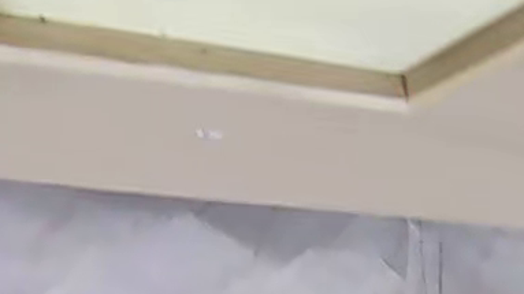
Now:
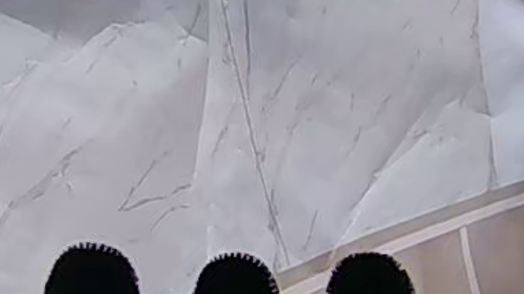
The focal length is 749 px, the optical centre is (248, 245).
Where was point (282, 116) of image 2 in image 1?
out of view
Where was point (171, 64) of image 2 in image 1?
out of view
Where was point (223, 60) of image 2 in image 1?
out of view
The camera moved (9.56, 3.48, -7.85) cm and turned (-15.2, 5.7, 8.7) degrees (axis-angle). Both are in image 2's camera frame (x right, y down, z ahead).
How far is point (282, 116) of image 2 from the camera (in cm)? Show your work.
In image 1: out of view, so can't triangulate
Estimated depth ≈ 76.9 cm
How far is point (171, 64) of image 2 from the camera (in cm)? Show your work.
In image 1: out of view, so can't triangulate
Estimated depth ≈ 66.1 cm
